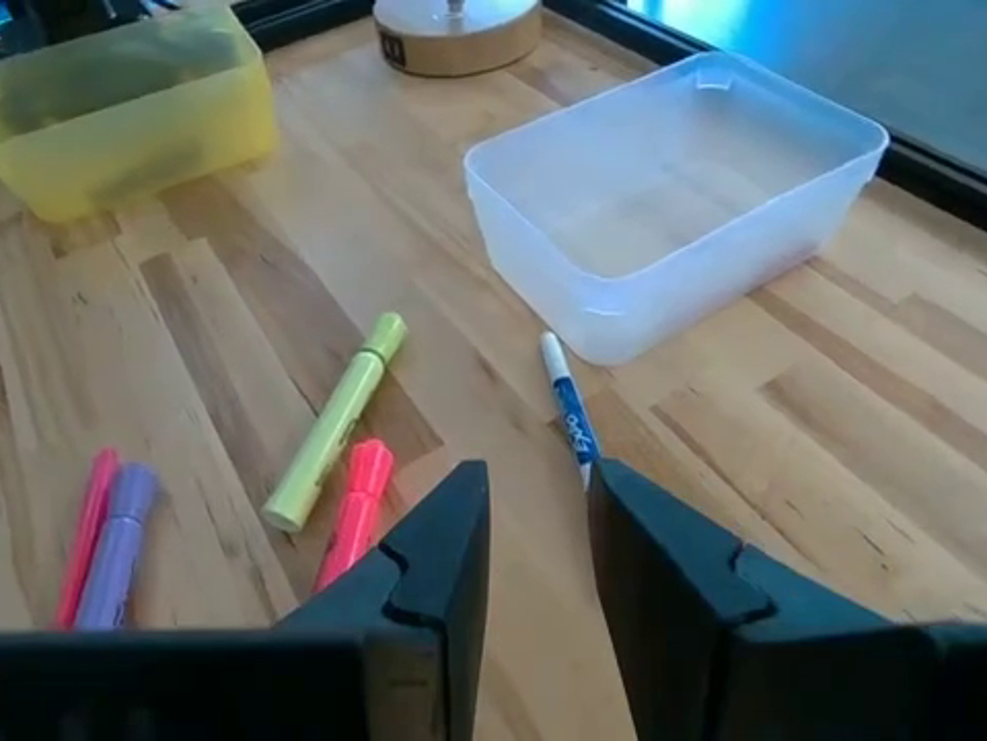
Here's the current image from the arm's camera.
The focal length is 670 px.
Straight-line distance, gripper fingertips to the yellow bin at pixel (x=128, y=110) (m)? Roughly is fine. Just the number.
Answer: 0.43
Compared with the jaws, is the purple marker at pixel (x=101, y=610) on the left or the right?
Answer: left
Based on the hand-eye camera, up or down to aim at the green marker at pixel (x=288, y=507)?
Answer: down
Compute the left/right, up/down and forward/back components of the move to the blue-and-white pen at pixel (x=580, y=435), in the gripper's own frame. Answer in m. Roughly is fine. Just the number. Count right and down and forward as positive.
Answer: [0.03, 0.08, 0.17]
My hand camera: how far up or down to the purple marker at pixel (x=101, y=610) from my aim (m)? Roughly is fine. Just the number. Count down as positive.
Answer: 0.12
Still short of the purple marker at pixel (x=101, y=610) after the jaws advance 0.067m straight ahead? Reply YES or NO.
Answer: YES
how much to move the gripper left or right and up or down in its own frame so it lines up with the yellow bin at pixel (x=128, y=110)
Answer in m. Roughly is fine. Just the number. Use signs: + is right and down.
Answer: [-0.24, -0.06]
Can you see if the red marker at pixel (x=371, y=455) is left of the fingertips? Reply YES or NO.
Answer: YES
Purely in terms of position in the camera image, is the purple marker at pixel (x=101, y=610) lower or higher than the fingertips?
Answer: lower
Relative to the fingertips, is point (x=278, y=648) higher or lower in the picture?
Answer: lower
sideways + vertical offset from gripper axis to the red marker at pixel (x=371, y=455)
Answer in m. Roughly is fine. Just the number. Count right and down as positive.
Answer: [-0.06, 0.08]
